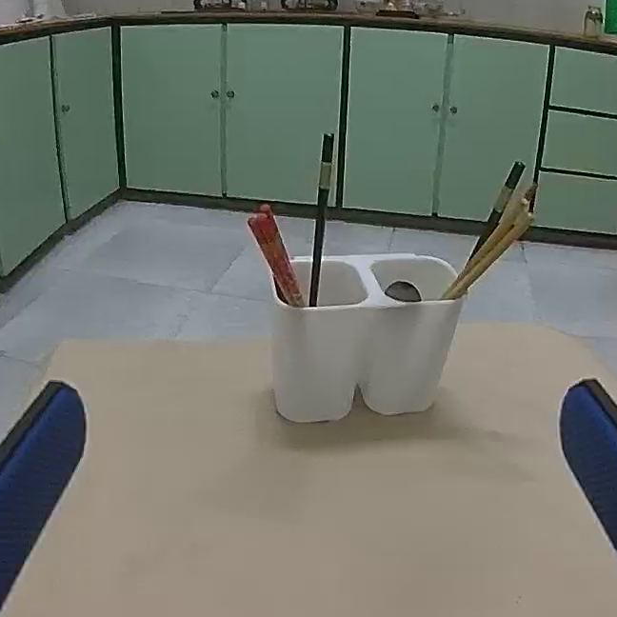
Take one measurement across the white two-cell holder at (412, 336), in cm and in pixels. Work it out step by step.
Physical span ≈ 13.6 cm
Edge pixels: (410, 255), (413, 411)
Span in pixels = √((413 − 410)² + (411 − 255)²) = 156 px
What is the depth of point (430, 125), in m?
2.093
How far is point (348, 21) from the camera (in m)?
2.009
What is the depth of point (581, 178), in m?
2.045
